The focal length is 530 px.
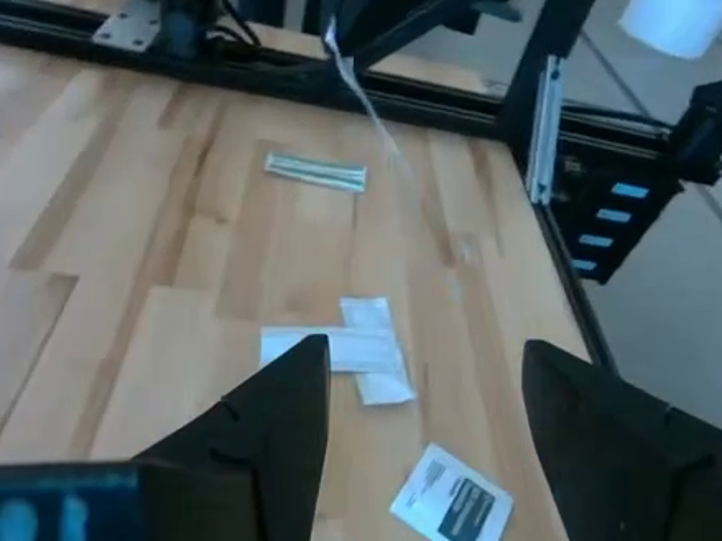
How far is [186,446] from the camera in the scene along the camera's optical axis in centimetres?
6.4

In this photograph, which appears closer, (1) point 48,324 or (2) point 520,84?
(1) point 48,324

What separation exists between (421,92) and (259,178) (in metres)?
0.249

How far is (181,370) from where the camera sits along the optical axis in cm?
31.7

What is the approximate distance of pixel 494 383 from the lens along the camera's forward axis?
357 mm

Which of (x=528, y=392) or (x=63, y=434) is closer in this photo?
(x=528, y=392)

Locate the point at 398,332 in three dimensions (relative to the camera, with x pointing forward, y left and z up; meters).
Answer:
(0.372, -0.027, -0.044)

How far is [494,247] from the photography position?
0.462m

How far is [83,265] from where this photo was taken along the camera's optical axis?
0.357 metres

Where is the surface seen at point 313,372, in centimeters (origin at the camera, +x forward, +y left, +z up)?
(8.8, 0.8, -1.7)

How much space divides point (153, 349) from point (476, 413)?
0.202m

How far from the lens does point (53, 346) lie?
311mm

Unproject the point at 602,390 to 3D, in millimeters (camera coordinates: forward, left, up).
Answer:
(80, -37, -18)

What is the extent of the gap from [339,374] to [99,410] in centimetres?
13.5

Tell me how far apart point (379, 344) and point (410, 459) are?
0.081 metres

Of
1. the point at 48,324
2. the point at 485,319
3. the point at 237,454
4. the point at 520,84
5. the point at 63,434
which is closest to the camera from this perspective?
the point at 237,454

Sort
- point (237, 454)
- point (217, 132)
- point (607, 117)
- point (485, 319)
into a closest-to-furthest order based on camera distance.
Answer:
point (237, 454) → point (485, 319) → point (217, 132) → point (607, 117)

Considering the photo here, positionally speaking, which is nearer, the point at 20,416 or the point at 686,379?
the point at 20,416

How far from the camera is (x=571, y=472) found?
84mm

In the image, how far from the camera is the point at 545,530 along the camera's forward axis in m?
0.291

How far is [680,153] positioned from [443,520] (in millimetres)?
560

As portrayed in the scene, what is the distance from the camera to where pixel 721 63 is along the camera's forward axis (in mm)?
3717

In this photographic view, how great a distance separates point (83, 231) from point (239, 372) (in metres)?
0.159
